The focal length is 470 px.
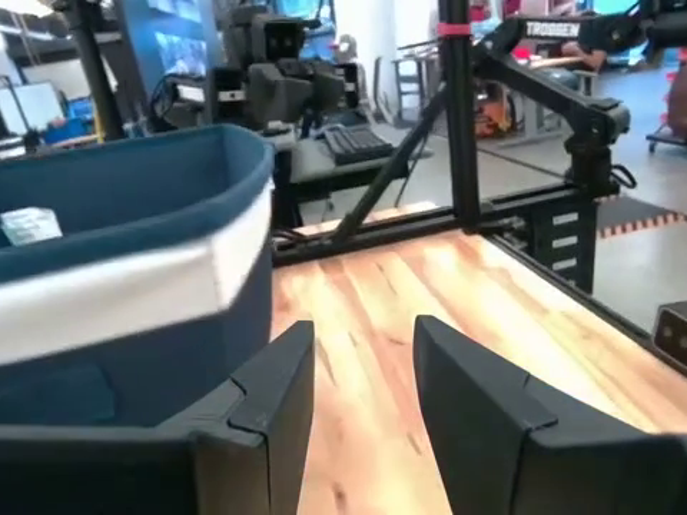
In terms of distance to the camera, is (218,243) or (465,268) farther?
(465,268)

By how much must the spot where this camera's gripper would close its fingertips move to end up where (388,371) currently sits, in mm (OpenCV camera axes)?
(40, 96, 365)

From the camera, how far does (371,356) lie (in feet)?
1.64

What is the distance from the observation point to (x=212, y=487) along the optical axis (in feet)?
0.12

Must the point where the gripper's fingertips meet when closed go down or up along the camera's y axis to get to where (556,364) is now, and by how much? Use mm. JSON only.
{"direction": "down", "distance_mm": 82}

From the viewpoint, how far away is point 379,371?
0.48 metres

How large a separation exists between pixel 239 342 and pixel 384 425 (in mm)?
253

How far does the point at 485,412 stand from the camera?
7.0cm

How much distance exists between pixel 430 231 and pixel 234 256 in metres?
0.63

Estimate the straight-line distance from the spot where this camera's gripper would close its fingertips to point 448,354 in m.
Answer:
0.03

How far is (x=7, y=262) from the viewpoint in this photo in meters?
0.14

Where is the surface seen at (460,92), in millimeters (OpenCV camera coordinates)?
(169, -240, 683)

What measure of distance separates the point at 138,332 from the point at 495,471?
5.47 inches

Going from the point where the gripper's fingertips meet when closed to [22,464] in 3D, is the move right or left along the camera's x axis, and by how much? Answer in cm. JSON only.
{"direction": "left", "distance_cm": 3.0}

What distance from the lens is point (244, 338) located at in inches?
7.86

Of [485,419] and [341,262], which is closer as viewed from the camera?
[485,419]

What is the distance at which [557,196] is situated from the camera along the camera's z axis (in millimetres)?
795

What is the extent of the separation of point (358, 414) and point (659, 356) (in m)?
0.28

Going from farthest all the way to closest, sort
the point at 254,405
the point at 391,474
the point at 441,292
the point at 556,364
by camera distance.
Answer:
the point at 441,292, the point at 556,364, the point at 391,474, the point at 254,405

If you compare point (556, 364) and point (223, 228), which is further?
point (556, 364)

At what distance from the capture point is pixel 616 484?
1.73 inches

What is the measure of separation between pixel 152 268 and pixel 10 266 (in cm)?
4.4

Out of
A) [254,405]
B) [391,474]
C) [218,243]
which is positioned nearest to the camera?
[254,405]

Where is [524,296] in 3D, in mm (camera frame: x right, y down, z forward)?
(217, 48, 563)

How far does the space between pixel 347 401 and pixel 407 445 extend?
79 mm

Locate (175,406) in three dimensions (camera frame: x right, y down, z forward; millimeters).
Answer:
(-69, 62, 187)

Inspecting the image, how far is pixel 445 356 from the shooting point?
3.32 inches
